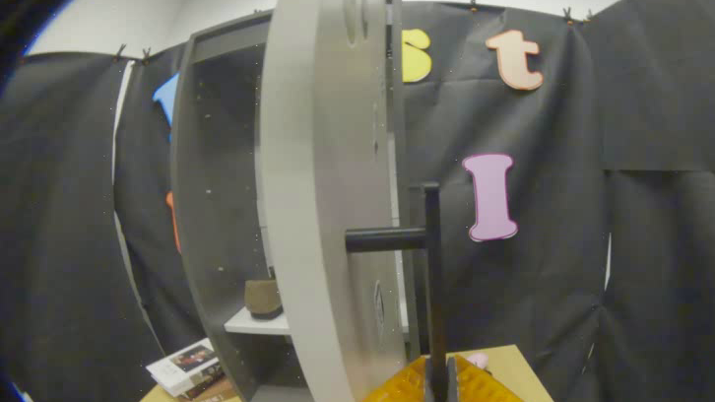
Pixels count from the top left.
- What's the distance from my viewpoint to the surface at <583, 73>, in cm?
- Roughly 94.4cm.
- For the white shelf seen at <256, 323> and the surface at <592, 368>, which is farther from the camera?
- Probably the surface at <592, 368>.
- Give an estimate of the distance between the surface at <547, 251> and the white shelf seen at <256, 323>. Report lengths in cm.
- That's roughly 98.2cm.
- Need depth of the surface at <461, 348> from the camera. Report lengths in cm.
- It's roughly 106.0cm from the lens.
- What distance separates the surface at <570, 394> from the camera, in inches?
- It's roughly 38.4in from the lens.
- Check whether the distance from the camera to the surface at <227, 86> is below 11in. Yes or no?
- no
